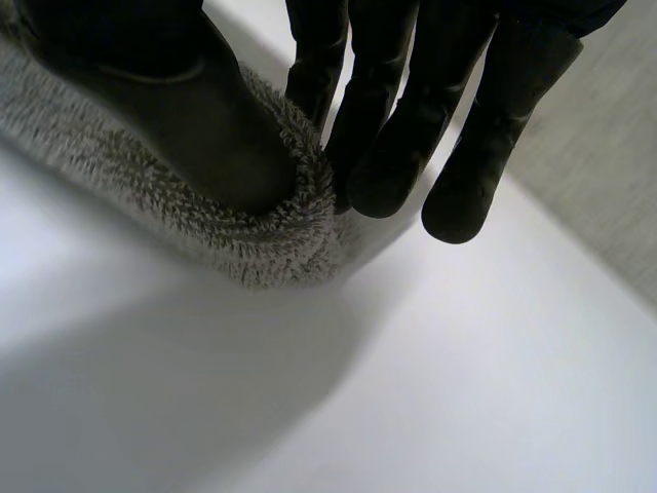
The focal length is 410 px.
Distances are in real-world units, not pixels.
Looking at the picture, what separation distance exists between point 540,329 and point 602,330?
0.108 metres

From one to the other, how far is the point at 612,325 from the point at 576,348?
0.104 metres

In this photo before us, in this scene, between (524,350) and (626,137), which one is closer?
(524,350)

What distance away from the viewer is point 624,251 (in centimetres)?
53.6

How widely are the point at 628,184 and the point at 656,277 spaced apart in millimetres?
128

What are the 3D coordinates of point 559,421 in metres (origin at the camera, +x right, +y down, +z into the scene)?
(0.172, 0.131, 0.293)

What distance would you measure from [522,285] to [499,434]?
6.60 inches

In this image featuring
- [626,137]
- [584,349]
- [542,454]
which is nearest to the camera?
[542,454]

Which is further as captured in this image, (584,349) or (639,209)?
(639,209)

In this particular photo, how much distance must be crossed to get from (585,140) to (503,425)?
43.3 cm

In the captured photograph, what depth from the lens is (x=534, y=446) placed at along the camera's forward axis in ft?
0.879

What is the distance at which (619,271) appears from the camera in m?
0.545

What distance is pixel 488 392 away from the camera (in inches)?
10.91

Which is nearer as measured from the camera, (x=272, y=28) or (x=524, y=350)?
(x=524, y=350)

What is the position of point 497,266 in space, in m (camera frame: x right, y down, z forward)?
(0.163, 0.022, 0.381)

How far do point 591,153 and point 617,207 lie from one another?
3.13 inches

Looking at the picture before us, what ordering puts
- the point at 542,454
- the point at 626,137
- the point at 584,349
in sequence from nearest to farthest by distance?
the point at 542,454 < the point at 584,349 < the point at 626,137

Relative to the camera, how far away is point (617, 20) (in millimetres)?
485

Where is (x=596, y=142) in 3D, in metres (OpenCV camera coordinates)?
(0.356, -0.132, 0.524)

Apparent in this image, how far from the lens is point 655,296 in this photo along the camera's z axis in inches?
20.81

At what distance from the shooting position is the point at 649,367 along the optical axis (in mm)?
411

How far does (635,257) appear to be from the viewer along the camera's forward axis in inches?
20.88

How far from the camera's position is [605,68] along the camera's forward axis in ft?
1.642
